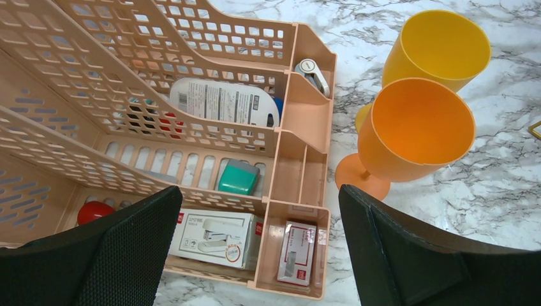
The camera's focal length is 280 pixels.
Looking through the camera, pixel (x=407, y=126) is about 28.4 cm away.
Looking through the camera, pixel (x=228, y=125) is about 31.6 cm away.
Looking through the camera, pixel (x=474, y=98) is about 42.6 cm away.
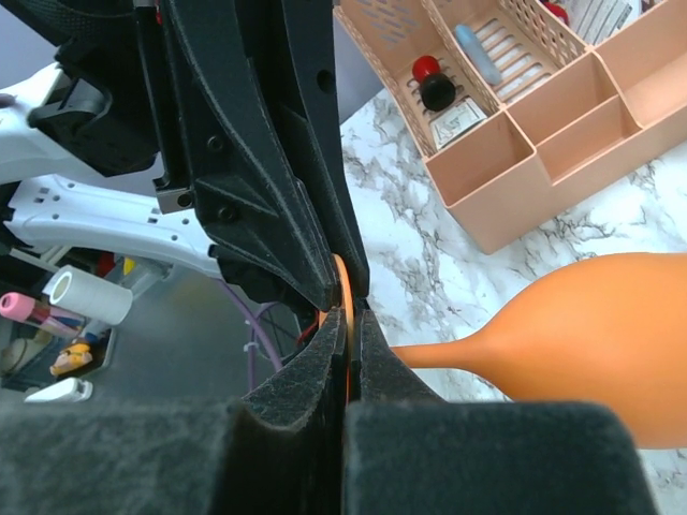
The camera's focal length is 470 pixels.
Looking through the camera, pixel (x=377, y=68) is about 52.7 cm away.
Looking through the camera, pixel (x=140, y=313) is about 78.4 cm away.
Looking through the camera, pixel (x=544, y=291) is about 16.7 cm away.
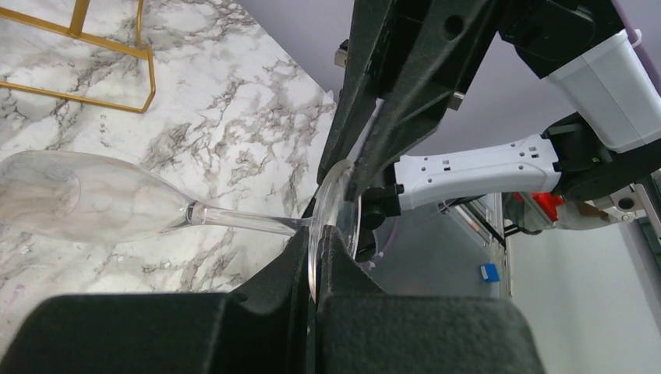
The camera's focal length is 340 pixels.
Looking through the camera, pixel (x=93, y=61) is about 40.5 cm away.
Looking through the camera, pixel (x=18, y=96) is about 34.0 cm away.
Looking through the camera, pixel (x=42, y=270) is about 29.8 cm away.
